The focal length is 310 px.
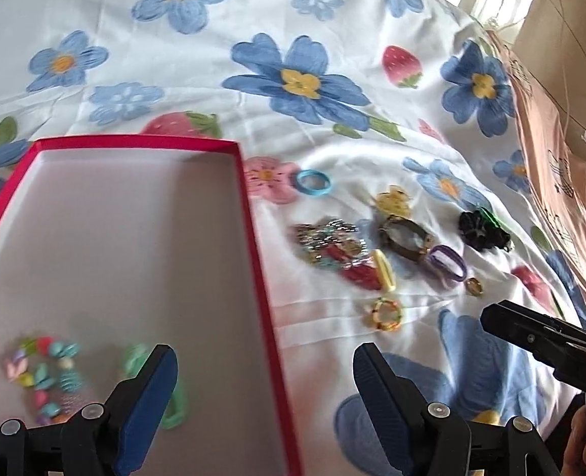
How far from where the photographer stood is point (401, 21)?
1.881ft

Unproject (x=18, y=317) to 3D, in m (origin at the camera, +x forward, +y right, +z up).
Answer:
(0.142, -0.180, -0.048)

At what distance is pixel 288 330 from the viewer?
206 mm

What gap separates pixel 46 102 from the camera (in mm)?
324

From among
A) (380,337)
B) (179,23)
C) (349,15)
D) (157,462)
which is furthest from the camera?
(349,15)

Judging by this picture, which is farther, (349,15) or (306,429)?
(349,15)

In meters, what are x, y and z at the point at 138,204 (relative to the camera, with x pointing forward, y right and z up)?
(0.241, -0.130, 0.031)

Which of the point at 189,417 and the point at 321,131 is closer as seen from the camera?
the point at 189,417

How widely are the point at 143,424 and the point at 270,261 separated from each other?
0.611 ft

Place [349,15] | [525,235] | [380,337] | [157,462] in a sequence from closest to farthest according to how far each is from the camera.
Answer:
[157,462] < [380,337] < [525,235] < [349,15]

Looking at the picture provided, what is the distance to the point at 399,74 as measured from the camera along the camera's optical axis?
2.078 feet

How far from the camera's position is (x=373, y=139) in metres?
0.483

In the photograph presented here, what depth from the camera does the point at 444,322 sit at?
0.796 ft

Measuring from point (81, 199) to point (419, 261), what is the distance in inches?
13.06

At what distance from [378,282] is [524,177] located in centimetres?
66.1

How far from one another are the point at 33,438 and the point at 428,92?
855 millimetres

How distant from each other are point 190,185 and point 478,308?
314mm

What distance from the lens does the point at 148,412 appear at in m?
0.071

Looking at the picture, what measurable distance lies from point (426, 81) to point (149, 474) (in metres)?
0.850

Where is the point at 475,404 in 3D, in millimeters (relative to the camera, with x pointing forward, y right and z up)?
(182, 142, -120)

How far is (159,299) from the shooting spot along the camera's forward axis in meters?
0.190

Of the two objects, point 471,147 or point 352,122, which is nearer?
point 352,122

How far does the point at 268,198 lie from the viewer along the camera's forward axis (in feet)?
1.054
